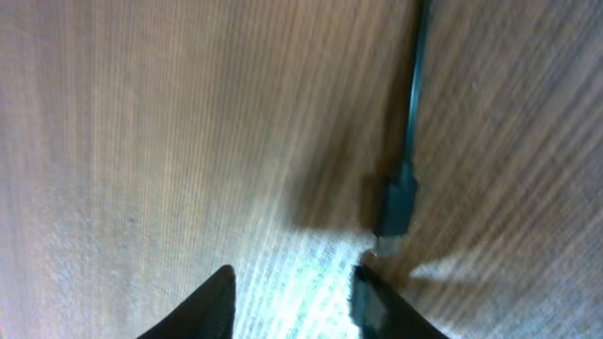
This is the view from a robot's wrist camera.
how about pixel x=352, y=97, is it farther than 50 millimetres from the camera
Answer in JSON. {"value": true}
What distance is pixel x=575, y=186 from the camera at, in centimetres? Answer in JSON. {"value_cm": 6.5}
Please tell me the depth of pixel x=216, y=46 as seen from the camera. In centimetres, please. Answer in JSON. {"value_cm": 10.7}
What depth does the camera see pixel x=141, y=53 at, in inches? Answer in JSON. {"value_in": 5.1}
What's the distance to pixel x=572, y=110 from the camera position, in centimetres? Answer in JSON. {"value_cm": 6.2}
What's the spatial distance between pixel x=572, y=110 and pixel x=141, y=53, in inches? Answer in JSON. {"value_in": 5.7}
